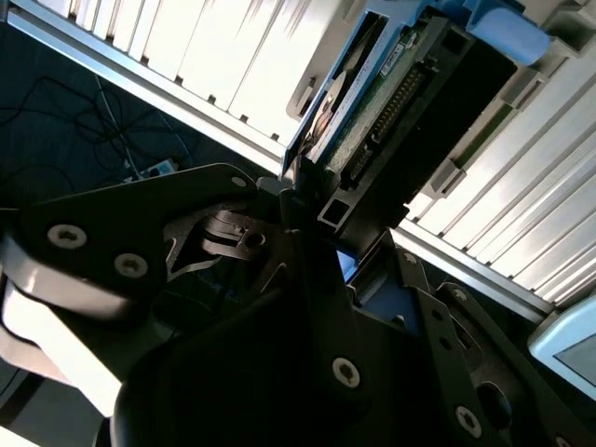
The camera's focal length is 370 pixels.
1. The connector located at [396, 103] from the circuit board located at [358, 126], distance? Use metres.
0.019 metres
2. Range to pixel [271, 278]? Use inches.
3.9 inches
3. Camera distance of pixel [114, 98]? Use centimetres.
126.8 centimetres
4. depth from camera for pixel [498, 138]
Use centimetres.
39.6 centimetres
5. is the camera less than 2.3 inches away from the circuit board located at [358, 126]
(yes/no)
no
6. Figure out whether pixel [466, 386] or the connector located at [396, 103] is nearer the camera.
pixel [466, 386]
